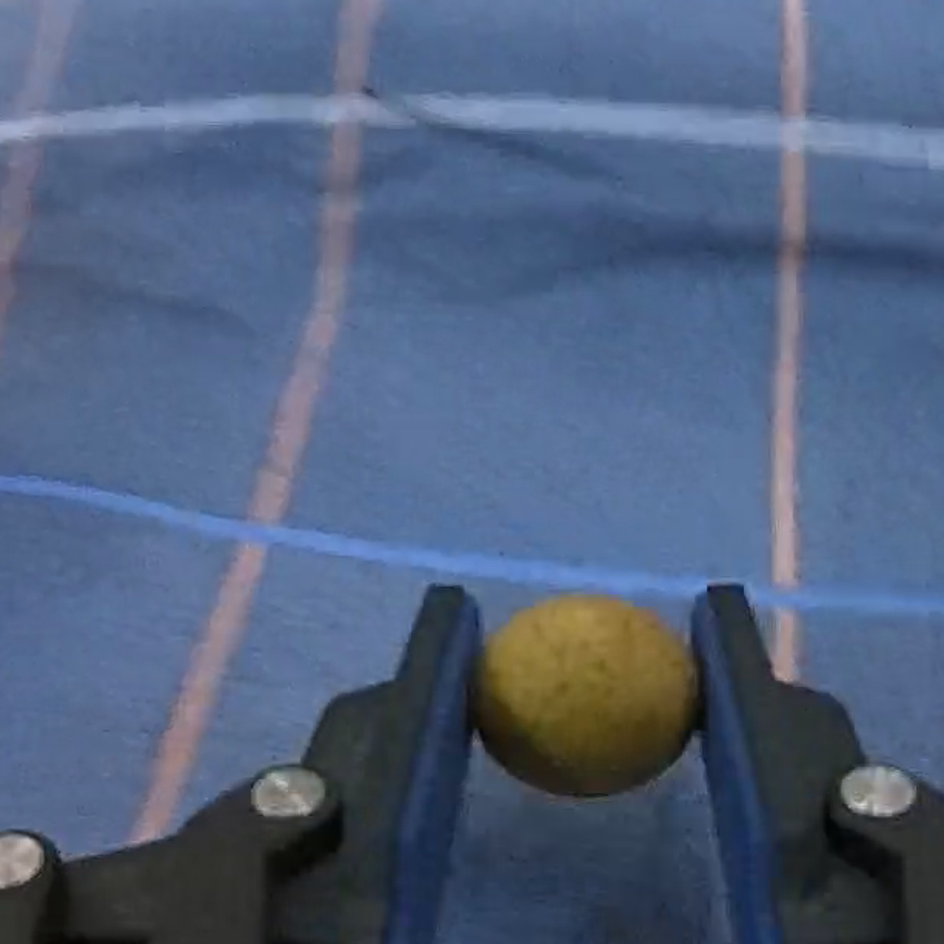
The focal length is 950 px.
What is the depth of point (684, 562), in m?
0.168
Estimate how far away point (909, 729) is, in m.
0.145
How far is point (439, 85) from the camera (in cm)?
19.6
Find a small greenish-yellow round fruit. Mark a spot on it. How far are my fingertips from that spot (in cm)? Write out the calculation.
Where the fingertips would meet: pixel (578, 624), depth ~ 13.1 cm
Small greenish-yellow round fruit: pixel (587, 690), depth ~ 10.2 cm
Forward = object depth - fingertip depth = 10.2 - 13.1 = -2.9 cm
Right of the fingertips ~ 0.1 cm
Down from the fingertips ~ 0.0 cm
Straight-line distance = sqrt(forward**2 + right**2 + down**2) = sqrt((-2.9)**2 + 0.1**2 + 0.0**2) = 2.9 cm
